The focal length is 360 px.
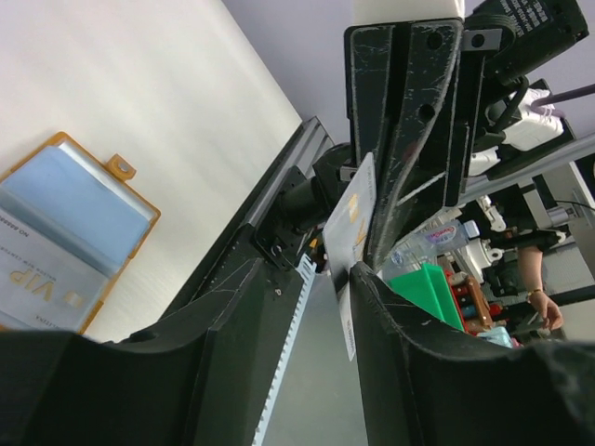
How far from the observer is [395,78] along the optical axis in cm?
18.4

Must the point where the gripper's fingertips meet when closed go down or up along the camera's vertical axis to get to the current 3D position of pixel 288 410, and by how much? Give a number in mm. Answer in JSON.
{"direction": "down", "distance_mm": 180}

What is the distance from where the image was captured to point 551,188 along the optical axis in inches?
34.30

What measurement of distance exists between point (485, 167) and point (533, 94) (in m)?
0.11

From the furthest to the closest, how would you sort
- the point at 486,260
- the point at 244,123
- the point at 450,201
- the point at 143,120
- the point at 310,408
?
the point at 486,260, the point at 244,123, the point at 310,408, the point at 143,120, the point at 450,201

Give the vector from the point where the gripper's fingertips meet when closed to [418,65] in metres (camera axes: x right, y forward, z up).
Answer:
(0.055, 0.024, 0.095)

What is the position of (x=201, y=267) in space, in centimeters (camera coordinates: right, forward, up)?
(-10.2, 36.5, -4.4)

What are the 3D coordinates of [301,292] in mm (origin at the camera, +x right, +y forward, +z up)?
(-1, 487, -92)

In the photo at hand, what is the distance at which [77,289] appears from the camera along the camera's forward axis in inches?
9.88

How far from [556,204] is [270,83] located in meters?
0.74

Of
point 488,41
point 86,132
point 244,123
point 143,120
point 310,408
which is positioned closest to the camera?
point 488,41

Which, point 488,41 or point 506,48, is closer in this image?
point 488,41

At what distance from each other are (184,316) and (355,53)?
16.0 cm

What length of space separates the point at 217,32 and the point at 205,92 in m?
0.15

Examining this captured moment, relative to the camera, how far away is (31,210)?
0.24 metres

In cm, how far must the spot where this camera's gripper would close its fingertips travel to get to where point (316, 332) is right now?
35.6

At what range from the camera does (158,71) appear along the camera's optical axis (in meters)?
0.42

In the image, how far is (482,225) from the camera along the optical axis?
1292 millimetres

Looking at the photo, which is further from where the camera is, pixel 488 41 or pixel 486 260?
pixel 486 260

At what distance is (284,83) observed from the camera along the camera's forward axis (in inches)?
28.63

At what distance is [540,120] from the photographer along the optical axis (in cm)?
41.1

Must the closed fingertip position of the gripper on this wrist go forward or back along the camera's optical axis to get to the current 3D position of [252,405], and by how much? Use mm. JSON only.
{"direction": "back", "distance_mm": 62}

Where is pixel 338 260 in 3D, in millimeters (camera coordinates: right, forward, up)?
(14, 139, -14)

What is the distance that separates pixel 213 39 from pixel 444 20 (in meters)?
0.47

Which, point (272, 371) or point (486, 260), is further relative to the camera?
point (486, 260)

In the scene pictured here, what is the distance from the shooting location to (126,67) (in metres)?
0.38

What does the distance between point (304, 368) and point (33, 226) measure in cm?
31.5
